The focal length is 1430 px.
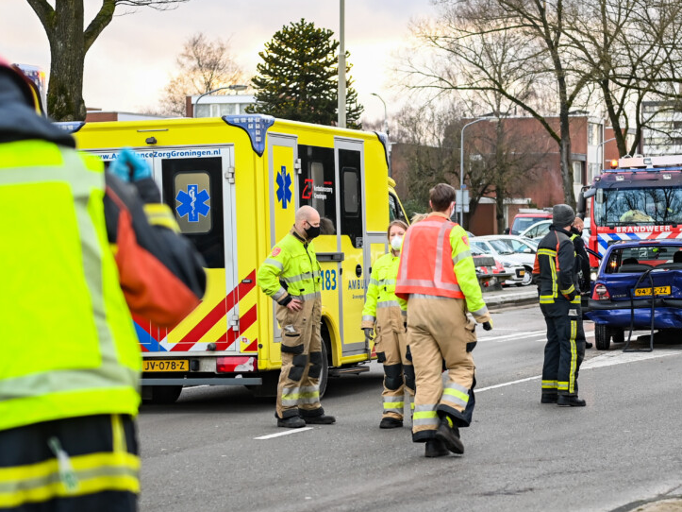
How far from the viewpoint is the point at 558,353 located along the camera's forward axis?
1427 centimetres

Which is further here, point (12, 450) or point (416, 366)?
point (416, 366)

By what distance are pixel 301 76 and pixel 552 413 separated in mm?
64582

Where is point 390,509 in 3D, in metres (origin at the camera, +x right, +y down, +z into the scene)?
(0.30, 1.54, 8.64)

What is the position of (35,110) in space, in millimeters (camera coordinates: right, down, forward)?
(-681, -322, 3271)

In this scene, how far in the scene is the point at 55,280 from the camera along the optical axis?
118 inches

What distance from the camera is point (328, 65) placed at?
77.4 meters

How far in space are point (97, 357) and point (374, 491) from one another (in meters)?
6.50

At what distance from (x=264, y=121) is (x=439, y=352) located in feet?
15.3

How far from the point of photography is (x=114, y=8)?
23136 millimetres

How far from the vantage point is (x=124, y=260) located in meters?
3.16

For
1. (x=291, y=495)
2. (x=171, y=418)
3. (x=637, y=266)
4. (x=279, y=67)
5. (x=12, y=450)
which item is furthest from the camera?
(x=279, y=67)

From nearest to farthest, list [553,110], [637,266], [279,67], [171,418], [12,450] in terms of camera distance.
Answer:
[12,450] < [171,418] < [637,266] < [553,110] < [279,67]

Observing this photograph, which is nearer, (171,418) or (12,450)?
(12,450)

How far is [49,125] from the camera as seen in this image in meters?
3.18

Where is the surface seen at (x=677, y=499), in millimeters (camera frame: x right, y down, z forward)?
(1989, 1436, 8296)

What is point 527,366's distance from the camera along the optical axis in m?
18.9

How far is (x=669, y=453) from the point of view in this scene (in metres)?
10.8

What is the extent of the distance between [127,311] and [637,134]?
45.1m

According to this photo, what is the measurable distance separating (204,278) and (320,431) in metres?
9.49

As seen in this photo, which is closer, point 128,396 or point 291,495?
point 128,396

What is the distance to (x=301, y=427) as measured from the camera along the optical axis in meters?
13.0

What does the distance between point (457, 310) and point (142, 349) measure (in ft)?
16.0
